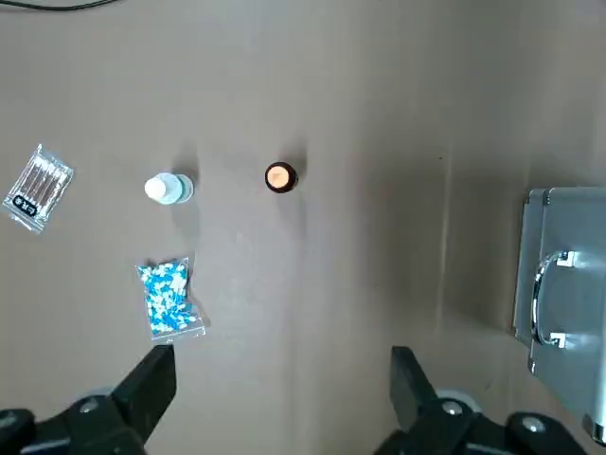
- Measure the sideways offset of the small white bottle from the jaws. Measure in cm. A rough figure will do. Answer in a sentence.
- Compared with the fingertips, the small white bottle sits off to the side by 19cm to the left.
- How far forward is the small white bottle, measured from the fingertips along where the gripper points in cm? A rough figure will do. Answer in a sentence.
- The approach depth from the fingertips to the small white bottle is about 37cm.
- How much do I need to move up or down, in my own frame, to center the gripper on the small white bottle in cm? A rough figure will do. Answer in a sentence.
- To bring the jaws onto the small white bottle vertically in the wrist view, the gripper should travel 7cm up.
